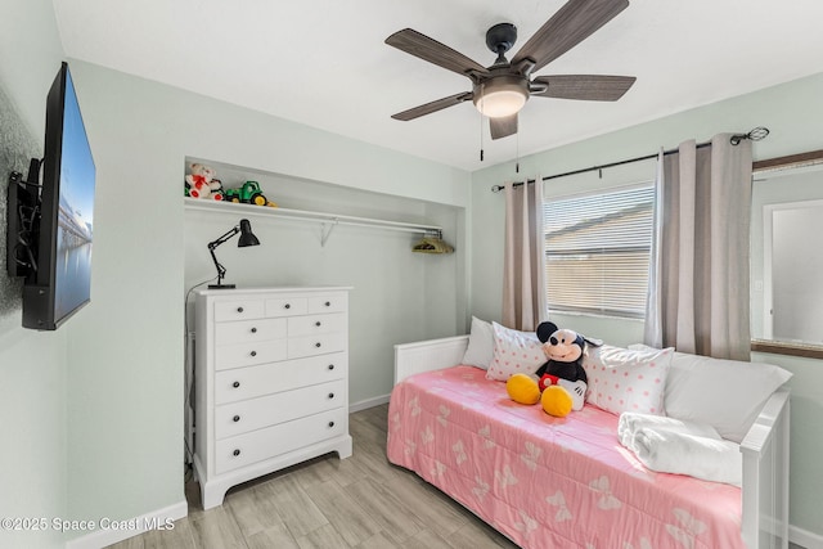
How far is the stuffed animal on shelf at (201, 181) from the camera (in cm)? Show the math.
Edges: (184, 185), (222, 185)
True span ≈ 24.6 cm
Apparent span = 222 − 184 = 38 px
Focal length ≈ 360 px
Depth = focal length × true span / apparent span = 360 × 24.6 / 38 = 233.1 cm
